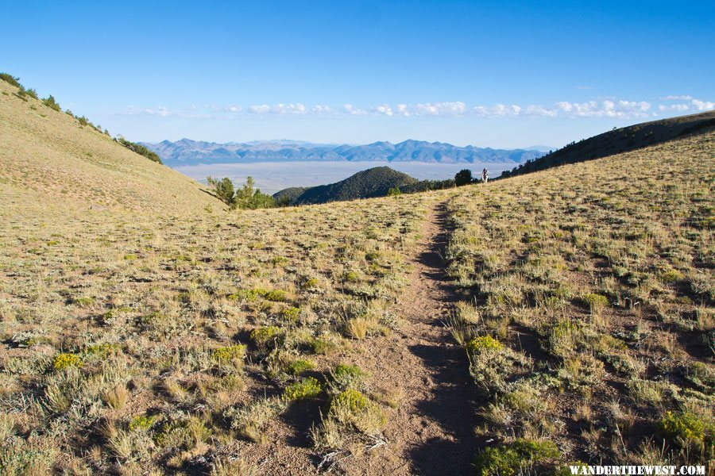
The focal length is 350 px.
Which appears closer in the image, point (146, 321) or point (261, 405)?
point (261, 405)

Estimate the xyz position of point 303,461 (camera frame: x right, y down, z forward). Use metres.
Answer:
(-0.63, 2.64, 4.08)

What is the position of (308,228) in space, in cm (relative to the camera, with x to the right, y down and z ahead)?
(-250, -47, 1770)

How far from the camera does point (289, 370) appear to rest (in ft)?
19.1

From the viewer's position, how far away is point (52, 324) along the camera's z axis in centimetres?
759

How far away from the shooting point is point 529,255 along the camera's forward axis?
11.0m

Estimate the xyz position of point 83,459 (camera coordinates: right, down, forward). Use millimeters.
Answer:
(-3269, 2652, 4129)

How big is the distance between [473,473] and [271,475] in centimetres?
228

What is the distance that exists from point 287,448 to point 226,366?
6.87 ft

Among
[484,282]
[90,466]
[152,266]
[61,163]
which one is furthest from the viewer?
[61,163]

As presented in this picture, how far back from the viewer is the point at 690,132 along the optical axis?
151 feet

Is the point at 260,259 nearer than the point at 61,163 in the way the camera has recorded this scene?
Yes

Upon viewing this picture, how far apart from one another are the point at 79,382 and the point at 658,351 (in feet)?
30.6

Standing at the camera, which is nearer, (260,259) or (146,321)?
(146,321)

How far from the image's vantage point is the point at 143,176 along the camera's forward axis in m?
44.2

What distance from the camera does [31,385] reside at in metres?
5.50

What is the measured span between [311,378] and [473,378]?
260cm

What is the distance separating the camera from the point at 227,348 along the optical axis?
6.39 m

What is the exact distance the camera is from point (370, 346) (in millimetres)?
6641

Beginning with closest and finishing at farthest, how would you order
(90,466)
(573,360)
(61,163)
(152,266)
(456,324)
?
1. (90,466)
2. (573,360)
3. (456,324)
4. (152,266)
5. (61,163)

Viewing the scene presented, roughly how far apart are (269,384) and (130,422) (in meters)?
1.87

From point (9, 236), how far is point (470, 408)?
2196 centimetres

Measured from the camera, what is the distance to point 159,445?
4.32 m
